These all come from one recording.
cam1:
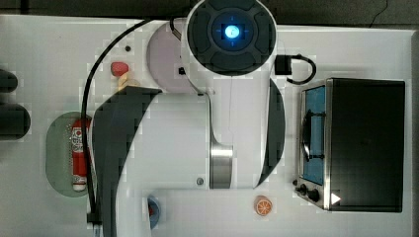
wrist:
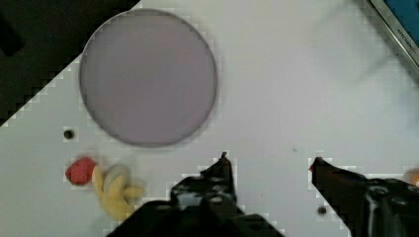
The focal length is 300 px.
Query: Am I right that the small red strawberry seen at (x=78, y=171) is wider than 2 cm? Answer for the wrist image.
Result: Yes
